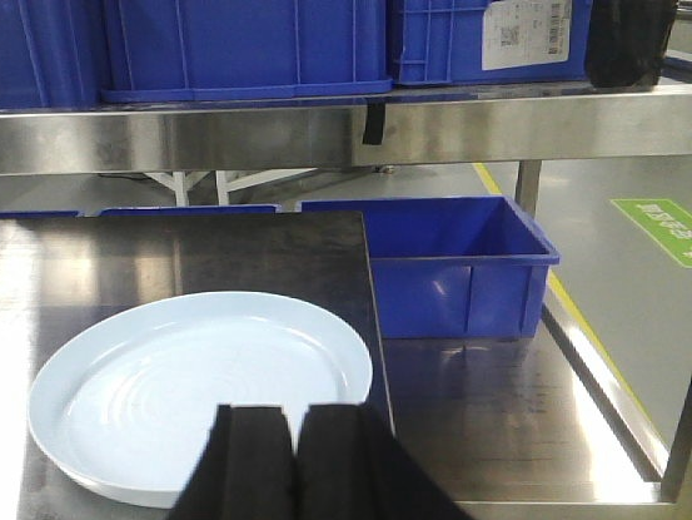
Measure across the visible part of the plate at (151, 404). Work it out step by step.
Physical size ≈ 18.1 cm
Edge pixels: (52, 459), (326, 310)
Apparent size = √((326 − 52)² + (459 − 310)²) = 312 px
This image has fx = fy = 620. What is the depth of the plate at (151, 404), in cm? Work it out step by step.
Distance from the camera = focal length × physical size ÷ apparent size = 620 × 18.1 ÷ 312 = 36.0 cm
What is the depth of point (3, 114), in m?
0.619
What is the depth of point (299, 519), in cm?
8.6
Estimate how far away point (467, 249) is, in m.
1.230
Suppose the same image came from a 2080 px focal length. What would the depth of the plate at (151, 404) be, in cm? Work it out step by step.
Distance from the camera = focal length × physical size ÷ apparent size = 2080 × 18.1 ÷ 312 = 120.7 cm
